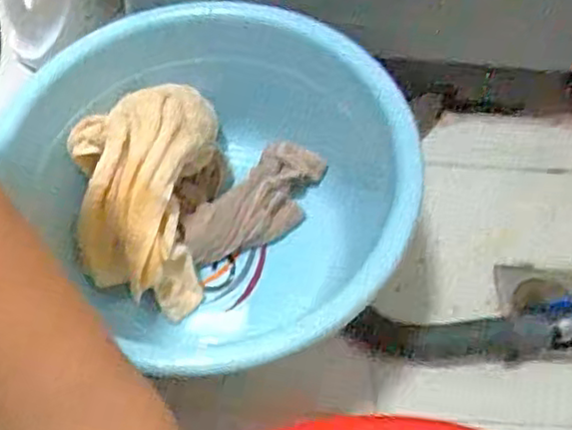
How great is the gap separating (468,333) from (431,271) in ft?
0.284

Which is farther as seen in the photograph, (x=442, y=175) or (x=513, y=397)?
(x=442, y=175)

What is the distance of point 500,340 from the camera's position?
28.08 inches

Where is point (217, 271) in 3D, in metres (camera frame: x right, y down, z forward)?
(-0.072, 0.058, 0.710)

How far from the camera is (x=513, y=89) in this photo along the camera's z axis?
84.7 cm

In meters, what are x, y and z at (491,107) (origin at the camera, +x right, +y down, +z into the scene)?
(0.252, -0.134, 0.868)

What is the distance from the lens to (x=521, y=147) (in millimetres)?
859

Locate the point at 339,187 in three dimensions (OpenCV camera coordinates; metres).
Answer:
(0.058, -0.031, 0.753)

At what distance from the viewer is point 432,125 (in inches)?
34.25

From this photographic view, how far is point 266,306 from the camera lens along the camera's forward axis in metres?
0.733

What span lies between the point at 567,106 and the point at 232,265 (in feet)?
1.479

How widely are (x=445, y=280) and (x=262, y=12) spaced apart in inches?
13.65

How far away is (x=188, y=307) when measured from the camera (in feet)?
2.249

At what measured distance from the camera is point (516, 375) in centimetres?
71.5

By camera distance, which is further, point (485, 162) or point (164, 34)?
point (485, 162)

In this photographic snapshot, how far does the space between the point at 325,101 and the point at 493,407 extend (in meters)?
0.345

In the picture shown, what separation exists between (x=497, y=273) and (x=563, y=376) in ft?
0.398

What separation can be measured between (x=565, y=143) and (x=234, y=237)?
0.431 metres

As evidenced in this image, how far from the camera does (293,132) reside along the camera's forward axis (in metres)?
0.756

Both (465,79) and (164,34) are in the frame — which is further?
(465,79)

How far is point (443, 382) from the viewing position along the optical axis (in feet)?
2.312
